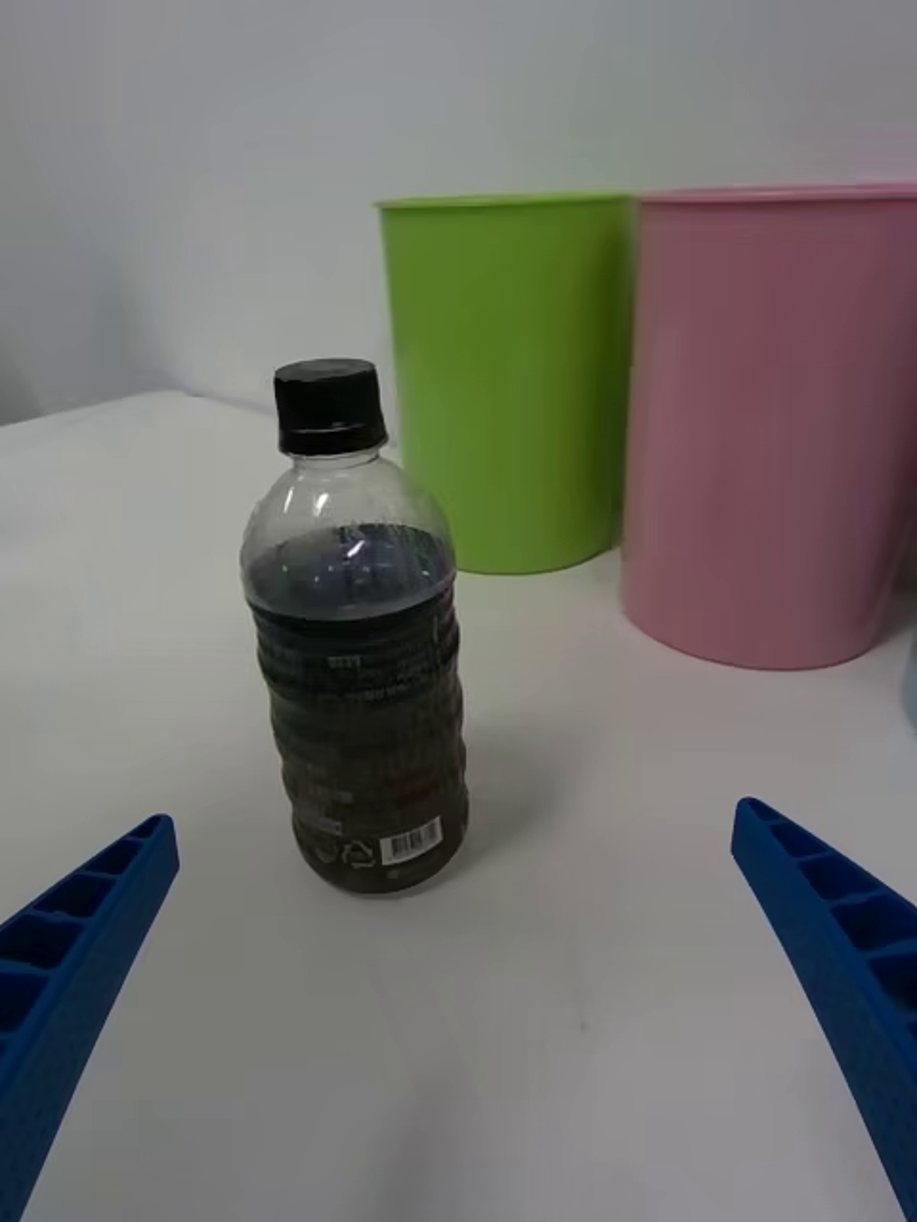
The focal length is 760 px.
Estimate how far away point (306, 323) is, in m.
0.761
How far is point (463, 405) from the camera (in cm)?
45.1
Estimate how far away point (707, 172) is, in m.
0.456
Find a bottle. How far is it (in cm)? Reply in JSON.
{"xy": [348, 587], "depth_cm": 21.8}
